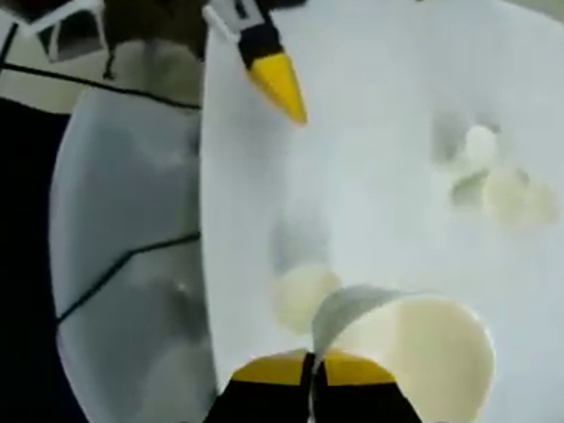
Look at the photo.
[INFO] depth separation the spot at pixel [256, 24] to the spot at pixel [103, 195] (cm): 12
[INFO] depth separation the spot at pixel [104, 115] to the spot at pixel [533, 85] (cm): 12
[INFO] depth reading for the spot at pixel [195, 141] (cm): 42
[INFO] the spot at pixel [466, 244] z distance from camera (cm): 38
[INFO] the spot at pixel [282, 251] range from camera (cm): 38
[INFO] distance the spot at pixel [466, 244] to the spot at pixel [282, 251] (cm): 25
